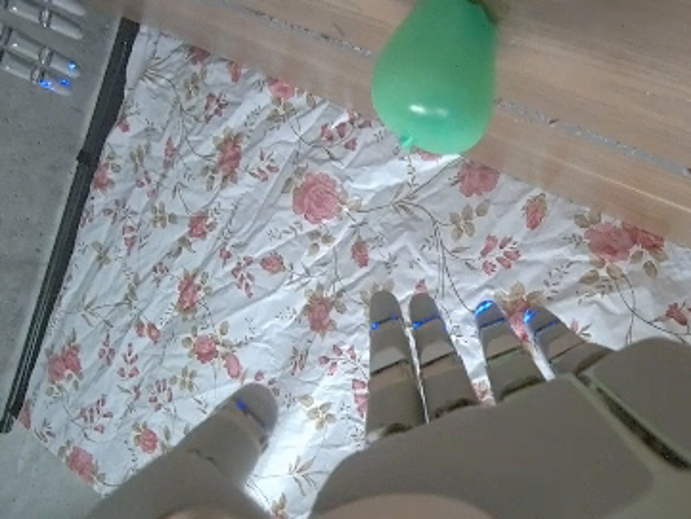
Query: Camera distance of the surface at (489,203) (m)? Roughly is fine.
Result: 0.60 m
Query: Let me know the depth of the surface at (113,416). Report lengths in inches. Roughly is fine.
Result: 37 in
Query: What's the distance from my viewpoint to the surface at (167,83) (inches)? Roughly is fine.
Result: 37 in
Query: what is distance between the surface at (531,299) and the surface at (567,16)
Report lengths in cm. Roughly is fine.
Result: 41 cm
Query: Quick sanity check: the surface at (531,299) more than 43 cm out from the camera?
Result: yes
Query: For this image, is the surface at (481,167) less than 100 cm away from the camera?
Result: yes
